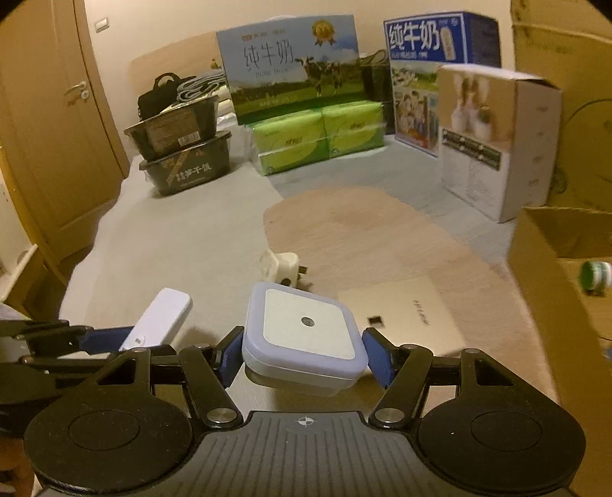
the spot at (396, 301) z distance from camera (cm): 23
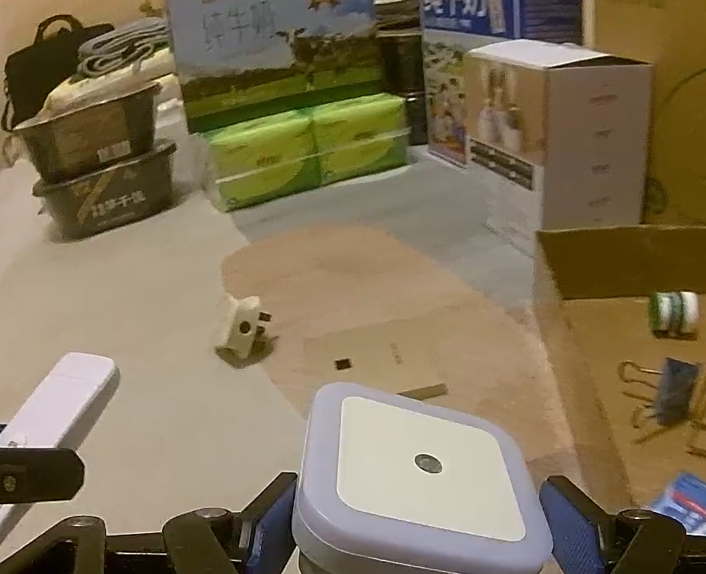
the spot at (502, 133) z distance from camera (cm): 52
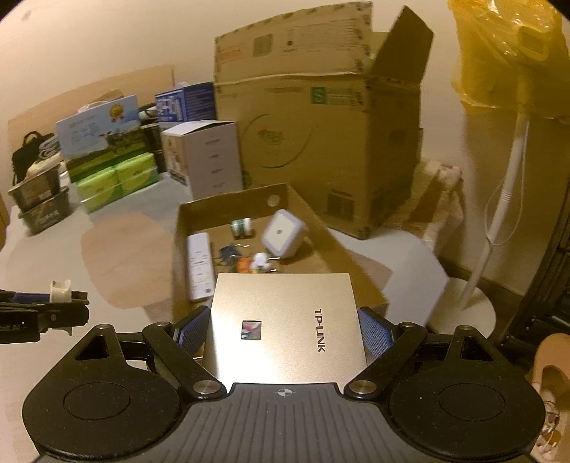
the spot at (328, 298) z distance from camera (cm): 14
